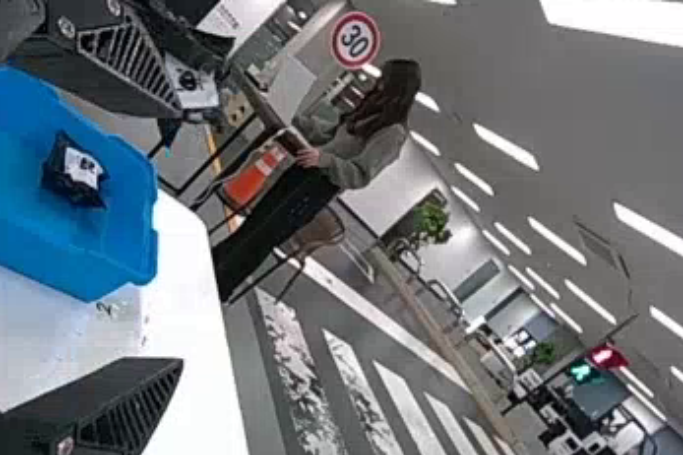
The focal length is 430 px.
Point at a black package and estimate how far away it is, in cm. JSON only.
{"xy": [73, 176], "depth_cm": 53.8}
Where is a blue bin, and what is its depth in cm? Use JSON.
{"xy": [83, 251], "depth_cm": 40.9}
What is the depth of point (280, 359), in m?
2.503
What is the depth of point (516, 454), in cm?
579.6
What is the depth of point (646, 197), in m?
3.626
